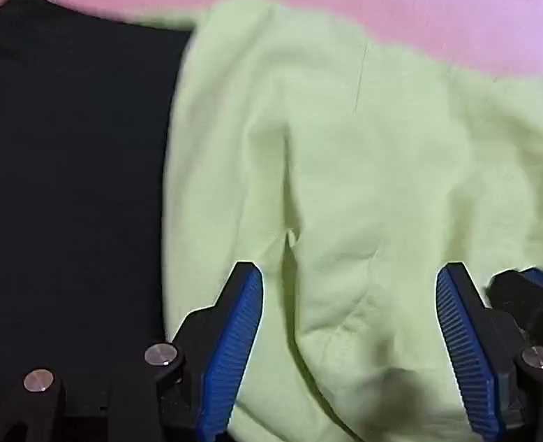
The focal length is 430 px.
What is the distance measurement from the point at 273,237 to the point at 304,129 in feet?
0.157

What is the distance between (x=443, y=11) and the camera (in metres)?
0.331

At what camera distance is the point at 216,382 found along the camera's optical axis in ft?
0.266

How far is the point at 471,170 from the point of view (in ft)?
0.698

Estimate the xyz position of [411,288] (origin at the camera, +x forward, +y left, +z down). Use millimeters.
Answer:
(164, -55, 28)

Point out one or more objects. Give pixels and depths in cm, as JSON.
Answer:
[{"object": "smooth black panel", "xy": [19, 195], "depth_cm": 15.6}]

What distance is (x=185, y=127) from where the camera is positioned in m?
0.171

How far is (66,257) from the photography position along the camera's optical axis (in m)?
0.151

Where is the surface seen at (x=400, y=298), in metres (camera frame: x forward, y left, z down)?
(0.159, -0.049, 0.031)

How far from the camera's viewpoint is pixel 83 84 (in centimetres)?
18.9

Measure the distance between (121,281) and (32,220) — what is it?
4.6 centimetres

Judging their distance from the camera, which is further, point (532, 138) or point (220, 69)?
point (532, 138)

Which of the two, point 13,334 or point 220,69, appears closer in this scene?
point 13,334

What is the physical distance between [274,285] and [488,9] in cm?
38.5

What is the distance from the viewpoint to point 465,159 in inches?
8.53

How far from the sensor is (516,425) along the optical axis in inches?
2.36

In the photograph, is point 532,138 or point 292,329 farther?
point 532,138

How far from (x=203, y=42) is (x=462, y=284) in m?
0.163
